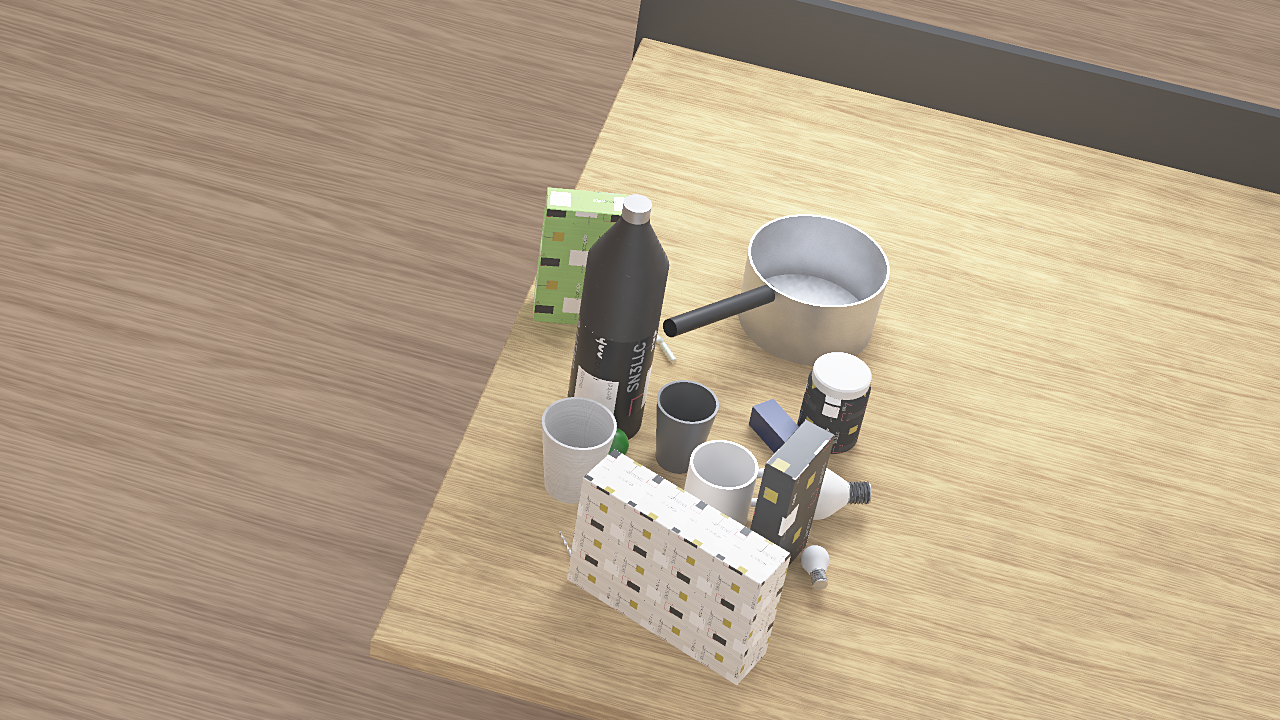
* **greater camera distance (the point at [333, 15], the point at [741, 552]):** point at [333, 15]
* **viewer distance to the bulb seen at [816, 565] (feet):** 7.5
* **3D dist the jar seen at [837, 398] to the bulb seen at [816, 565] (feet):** 0.7
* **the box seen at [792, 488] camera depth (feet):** 7.2
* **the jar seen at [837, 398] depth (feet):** 7.9
